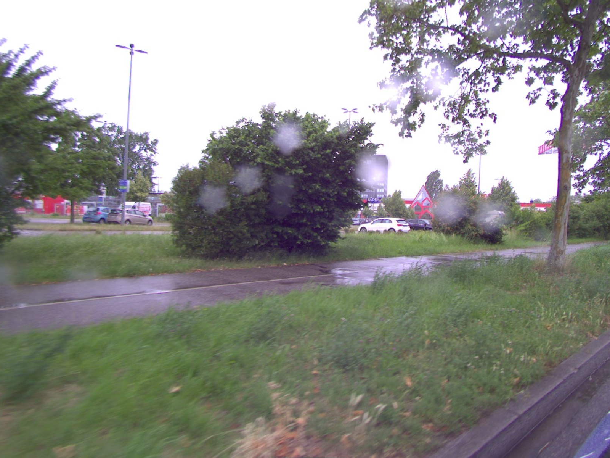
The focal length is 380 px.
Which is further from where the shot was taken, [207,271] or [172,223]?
[172,223]

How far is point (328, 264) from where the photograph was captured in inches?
443

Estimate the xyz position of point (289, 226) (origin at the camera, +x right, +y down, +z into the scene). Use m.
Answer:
(-0.55, -0.09, 13.18)

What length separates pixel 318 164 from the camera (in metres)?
12.3

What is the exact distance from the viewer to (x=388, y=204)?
184 ft

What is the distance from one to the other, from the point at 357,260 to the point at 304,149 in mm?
3906

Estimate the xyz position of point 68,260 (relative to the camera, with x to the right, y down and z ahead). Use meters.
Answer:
(-5.75, 0.73, 9.40)

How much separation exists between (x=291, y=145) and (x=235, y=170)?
71.3 inches

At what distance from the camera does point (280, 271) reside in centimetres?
949

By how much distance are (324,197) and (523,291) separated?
670 centimetres

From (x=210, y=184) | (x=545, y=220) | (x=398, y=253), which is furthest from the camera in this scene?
(x=545, y=220)

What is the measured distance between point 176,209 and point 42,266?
3.86m

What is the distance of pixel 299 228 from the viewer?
41.0ft

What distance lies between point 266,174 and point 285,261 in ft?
9.04

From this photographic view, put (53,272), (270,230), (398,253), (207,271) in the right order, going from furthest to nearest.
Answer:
1. (398,253)
2. (270,230)
3. (207,271)
4. (53,272)

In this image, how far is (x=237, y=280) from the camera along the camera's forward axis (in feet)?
26.9

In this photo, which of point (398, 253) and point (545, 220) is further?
point (545, 220)

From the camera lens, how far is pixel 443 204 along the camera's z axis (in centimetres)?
2340

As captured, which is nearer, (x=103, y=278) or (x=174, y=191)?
(x=103, y=278)

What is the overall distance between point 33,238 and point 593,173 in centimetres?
2659

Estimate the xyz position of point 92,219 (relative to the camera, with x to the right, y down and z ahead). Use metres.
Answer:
(-16.67, -0.74, 30.30)

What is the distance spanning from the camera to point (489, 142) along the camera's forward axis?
1262 cm

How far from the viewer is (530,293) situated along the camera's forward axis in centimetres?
696
